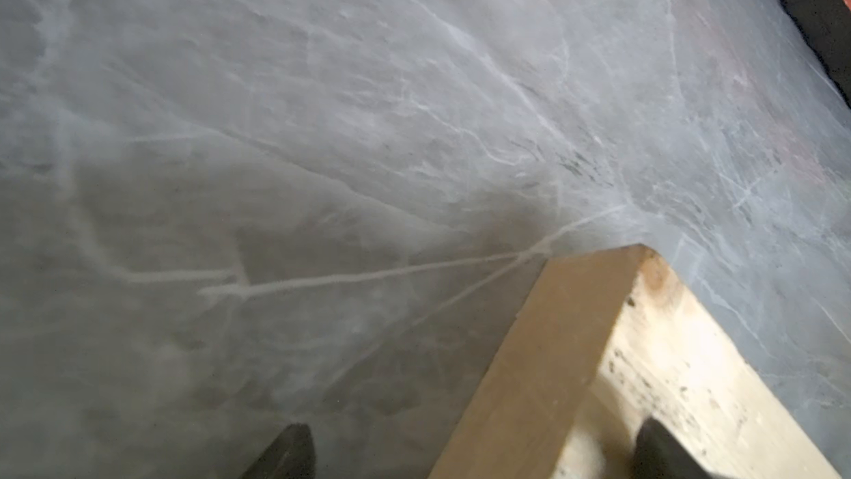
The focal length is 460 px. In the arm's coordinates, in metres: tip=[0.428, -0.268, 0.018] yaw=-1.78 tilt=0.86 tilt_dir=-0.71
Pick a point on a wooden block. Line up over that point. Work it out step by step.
Wooden block: at (614, 352)
Spot straight below the gripper: (420, 428)
Gap right in the picture ≈ 0.029 m
Gap up in the picture ≈ 0.018 m
Picture right, in the arm's axes = (cos(yaw), sin(yaw)) = (cos(-1.78), sin(-1.78)) = (-0.208, -0.978)
Picture up, in the arm's axes = (-sin(yaw), cos(yaw)) = (0.978, -0.208)
Move = gap right · picture right + gap up · picture up = 0.029 · (-0.208, -0.978) + 0.018 · (0.978, -0.208) = (0.012, -0.032) m
Target = tip + move = (0.428, -0.268) + (0.012, -0.032) = (0.440, -0.300) m
Length of the move = √(0.012² + (-0.032)²) = 0.034 m
Already lined up (within 0.02 m)? 0.034 ≥ 0.02, so no
